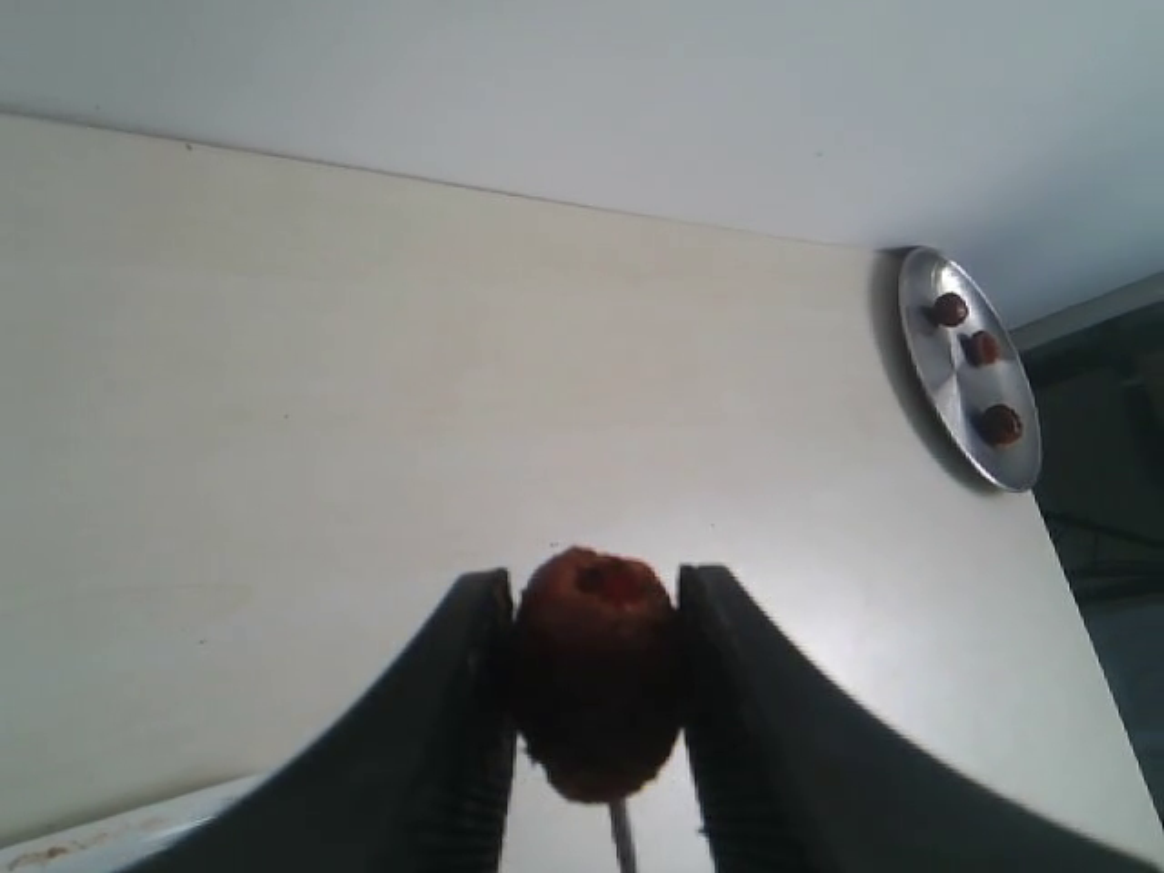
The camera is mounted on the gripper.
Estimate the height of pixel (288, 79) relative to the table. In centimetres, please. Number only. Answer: 4.1
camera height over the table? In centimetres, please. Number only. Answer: 26.9
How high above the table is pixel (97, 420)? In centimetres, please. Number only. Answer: 0.0
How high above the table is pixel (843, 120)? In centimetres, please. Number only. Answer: 10.5
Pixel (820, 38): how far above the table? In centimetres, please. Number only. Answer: 14.1
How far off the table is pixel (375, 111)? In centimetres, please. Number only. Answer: 3.5
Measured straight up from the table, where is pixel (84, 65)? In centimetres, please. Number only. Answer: 2.7
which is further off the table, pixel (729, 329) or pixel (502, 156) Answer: pixel (502, 156)
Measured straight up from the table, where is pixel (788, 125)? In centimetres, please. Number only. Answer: 9.1
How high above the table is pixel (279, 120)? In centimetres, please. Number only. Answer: 1.9
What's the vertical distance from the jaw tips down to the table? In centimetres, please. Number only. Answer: 18.0
